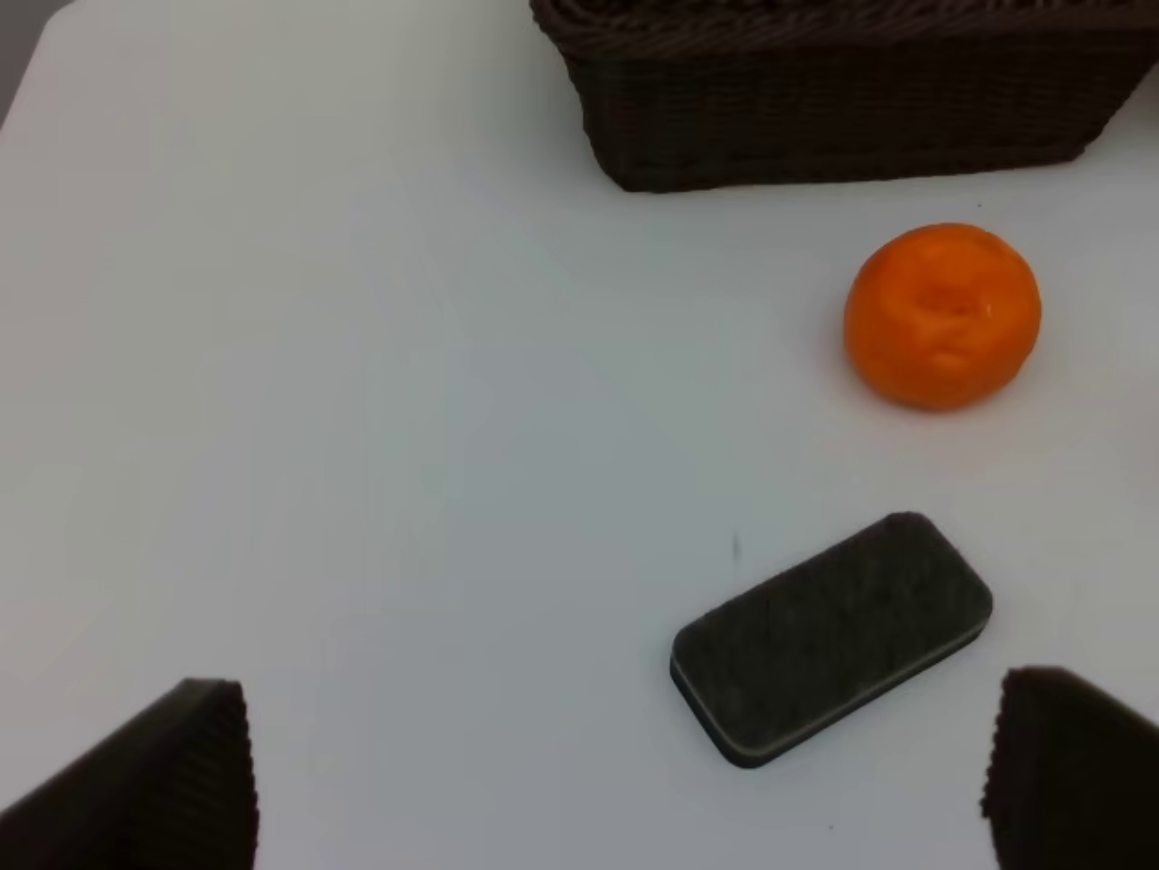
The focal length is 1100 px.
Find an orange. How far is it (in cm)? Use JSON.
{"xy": [944, 309], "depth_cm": 42.2}
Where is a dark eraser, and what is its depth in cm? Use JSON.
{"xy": [855, 620], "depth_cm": 38.2}
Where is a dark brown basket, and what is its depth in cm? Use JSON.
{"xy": [701, 91], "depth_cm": 46.3}
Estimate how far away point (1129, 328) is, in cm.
47.8
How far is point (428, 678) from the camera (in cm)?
38.7
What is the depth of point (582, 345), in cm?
47.2
